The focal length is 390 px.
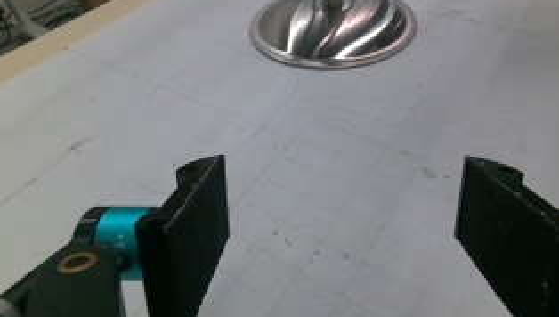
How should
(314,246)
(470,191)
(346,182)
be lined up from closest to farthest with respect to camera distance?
(470,191), (314,246), (346,182)

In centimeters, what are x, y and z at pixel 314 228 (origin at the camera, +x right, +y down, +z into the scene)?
(1.9, 3.8, 20.6)

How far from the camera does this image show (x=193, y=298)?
8.2 cm

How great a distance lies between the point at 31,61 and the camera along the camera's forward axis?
0.374 metres

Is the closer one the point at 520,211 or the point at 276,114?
the point at 520,211

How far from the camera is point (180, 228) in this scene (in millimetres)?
76

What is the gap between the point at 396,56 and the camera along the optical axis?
1.006 ft

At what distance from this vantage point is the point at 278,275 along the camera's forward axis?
0.624ft

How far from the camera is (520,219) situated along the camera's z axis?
76mm

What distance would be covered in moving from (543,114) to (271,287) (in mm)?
209

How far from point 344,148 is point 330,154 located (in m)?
0.010

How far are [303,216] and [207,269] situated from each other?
125 millimetres

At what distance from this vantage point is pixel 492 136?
9.30 inches

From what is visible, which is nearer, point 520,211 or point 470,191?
point 520,211

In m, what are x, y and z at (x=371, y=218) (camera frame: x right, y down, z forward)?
(0.050, 0.032, 0.206)

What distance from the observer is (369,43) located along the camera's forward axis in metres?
0.313

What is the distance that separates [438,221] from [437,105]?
0.097 meters

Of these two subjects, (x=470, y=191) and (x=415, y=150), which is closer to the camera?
(x=470, y=191)

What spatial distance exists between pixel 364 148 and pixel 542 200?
6.52 inches

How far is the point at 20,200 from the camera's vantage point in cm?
24.6

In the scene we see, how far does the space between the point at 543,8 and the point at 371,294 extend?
12.78 inches

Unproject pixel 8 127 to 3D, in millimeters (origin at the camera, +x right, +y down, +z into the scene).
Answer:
(-200, -23, 298)

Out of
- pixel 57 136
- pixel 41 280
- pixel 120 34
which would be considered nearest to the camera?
pixel 41 280
